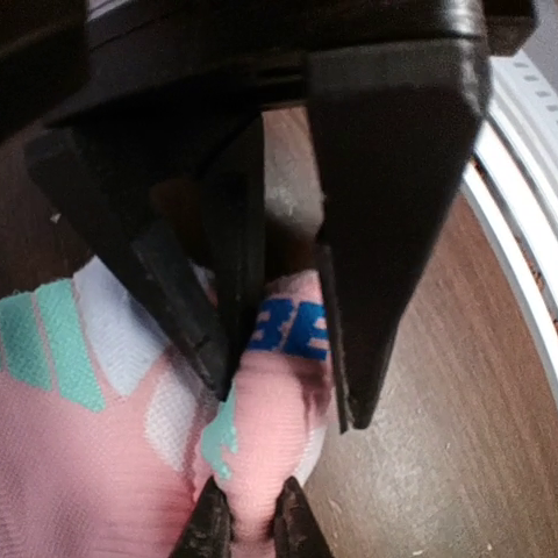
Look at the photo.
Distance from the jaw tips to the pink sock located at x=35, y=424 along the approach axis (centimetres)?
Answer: 1.2 cm
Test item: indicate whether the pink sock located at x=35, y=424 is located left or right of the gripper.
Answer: Left
